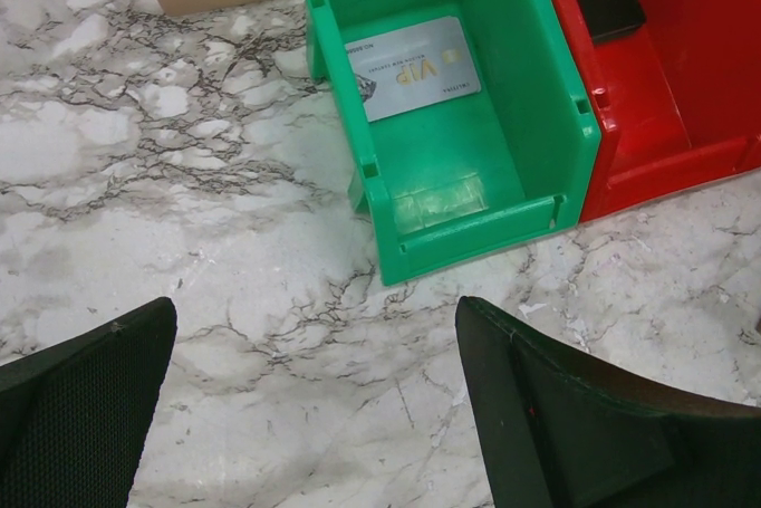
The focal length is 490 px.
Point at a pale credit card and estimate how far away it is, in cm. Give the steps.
Pixel: (412, 63)
Edges: (403, 29), (424, 106)
Size in the image = √((424 - 403)² + (106 - 29)²) = 80 px
Physical size ≈ 5.4 cm
Distance = focal length × physical size / size in the image = 490 × 5.4 / 80 = 33.1 cm
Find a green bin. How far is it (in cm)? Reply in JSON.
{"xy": [474, 163], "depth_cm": 31.3}
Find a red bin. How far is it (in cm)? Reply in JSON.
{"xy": [694, 82], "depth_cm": 30.4}
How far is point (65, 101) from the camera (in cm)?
30.7
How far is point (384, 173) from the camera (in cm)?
31.1
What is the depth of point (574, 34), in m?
0.241
